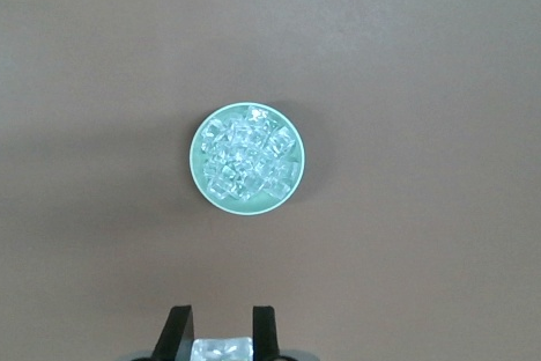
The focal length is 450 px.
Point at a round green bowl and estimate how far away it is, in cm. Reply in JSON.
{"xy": [262, 203], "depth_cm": 54.4}
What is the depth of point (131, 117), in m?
0.568
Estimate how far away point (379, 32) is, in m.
0.539
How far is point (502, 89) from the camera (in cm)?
55.0
